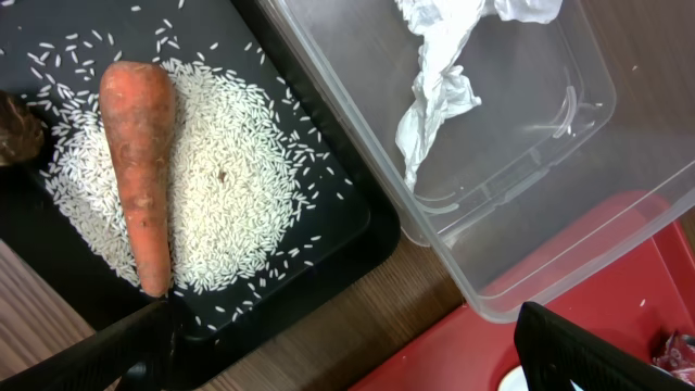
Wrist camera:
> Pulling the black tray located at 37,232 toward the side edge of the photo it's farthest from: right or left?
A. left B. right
B.
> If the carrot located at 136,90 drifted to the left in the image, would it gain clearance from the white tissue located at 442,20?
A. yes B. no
A.
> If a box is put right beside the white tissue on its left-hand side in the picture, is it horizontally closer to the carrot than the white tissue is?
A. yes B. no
A.
